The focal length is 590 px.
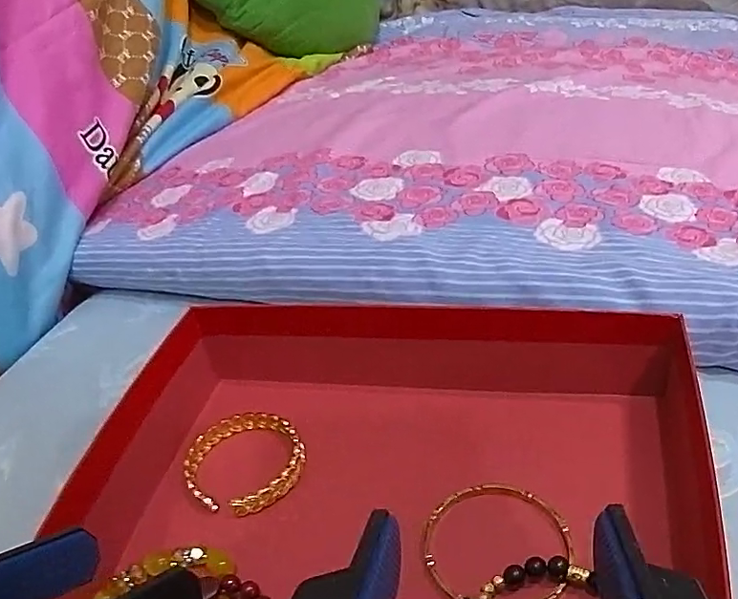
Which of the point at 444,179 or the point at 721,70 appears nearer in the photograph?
the point at 444,179

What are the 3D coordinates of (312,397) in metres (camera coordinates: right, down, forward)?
(-0.029, 0.048, 0.294)

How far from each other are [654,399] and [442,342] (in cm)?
10.2

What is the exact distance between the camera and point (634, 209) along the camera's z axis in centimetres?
33.9

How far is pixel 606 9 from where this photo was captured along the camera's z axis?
0.87 m

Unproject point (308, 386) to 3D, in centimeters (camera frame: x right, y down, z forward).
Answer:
(-3.2, 4.4, 30.1)

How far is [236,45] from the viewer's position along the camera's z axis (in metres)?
0.74

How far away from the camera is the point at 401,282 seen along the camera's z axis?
31.9 cm

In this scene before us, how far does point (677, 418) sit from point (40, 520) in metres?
0.31

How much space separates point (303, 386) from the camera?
30.2 cm

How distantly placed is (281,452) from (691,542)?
0.18 m

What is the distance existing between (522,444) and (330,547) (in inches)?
3.65

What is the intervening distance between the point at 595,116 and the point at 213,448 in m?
0.42

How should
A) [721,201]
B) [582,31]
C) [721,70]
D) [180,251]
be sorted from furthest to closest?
[582,31] > [721,70] > [180,251] > [721,201]

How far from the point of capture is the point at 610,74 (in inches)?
23.55

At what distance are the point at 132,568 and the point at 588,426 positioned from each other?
20.9 cm

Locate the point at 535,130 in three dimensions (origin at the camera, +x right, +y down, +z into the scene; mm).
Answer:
(132, -143, 466)

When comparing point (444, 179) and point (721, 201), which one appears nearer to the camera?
point (721, 201)

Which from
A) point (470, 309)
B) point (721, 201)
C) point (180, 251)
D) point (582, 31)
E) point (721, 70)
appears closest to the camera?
point (470, 309)

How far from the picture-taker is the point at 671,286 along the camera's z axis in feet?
0.85

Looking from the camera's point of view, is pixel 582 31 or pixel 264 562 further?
pixel 582 31

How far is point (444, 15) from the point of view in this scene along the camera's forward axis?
95.3 centimetres

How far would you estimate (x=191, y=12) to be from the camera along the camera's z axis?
2.447ft
